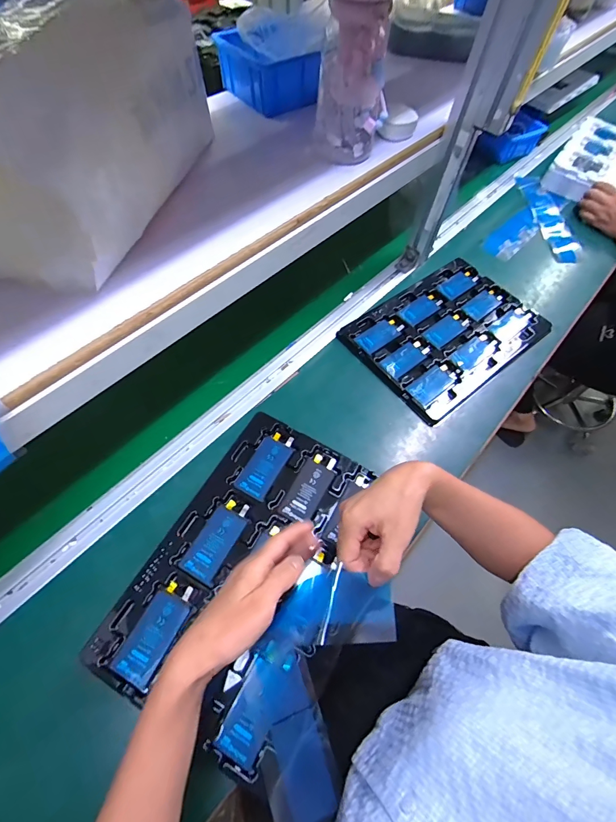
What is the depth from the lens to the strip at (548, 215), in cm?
89.0
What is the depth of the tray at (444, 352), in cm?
68.3
